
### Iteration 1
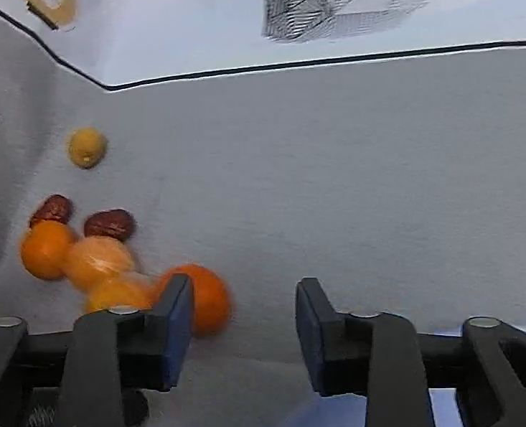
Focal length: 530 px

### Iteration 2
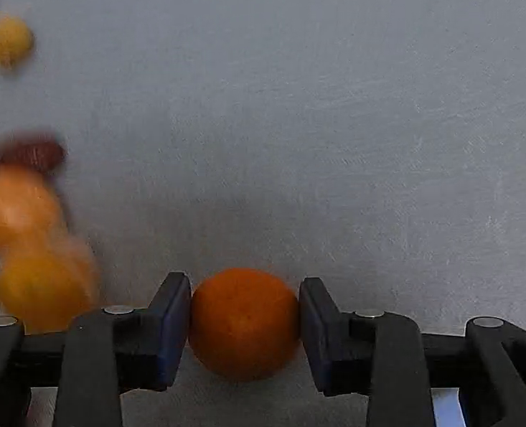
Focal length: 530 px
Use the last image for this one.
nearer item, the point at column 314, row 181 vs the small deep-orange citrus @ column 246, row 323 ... The small deep-orange citrus @ column 246, row 323.
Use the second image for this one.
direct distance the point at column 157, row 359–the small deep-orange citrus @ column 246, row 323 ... 4.0 cm.
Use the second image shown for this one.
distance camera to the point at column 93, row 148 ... 23.2 cm.
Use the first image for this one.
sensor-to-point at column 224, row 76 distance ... 38.7 cm.
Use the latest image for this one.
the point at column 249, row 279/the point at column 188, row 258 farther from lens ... The point at column 188, row 258.
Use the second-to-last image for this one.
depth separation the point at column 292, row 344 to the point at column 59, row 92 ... 14.4 cm.
